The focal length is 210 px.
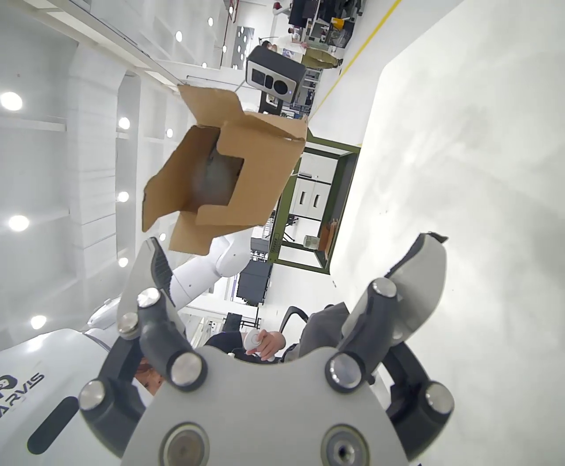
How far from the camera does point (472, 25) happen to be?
247 millimetres

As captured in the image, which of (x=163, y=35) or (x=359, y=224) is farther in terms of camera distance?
(x=163, y=35)

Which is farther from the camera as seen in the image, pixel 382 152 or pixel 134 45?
pixel 134 45

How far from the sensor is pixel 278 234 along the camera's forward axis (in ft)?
3.436

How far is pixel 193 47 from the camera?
4965mm

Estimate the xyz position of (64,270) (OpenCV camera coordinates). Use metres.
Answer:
(-4.016, 0.876, 3.673)

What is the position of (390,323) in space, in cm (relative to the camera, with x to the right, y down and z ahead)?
(3.7, 3.3, 6.7)

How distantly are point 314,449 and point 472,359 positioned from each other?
10.31 inches

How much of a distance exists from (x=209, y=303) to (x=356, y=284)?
589.1cm

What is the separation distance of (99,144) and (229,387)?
534.9 centimetres

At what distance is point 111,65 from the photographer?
3.704 meters

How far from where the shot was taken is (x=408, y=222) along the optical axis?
0.340 metres

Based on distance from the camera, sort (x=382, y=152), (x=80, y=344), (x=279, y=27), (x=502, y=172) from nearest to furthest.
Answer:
1. (x=502, y=172)
2. (x=80, y=344)
3. (x=382, y=152)
4. (x=279, y=27)

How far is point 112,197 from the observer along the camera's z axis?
4.244m

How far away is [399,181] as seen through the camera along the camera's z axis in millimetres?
382

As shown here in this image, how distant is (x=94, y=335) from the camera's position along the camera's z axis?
0.375 meters

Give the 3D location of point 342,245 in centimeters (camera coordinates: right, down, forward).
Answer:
(18.7, 6.3, 60.3)

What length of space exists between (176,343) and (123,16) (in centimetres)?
569.8

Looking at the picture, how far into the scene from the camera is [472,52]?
248 millimetres

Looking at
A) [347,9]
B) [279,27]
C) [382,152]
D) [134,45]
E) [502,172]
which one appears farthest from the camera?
[279,27]

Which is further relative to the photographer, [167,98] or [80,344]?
[167,98]

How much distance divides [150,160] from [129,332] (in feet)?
19.257

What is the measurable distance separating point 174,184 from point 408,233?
1.130 ft
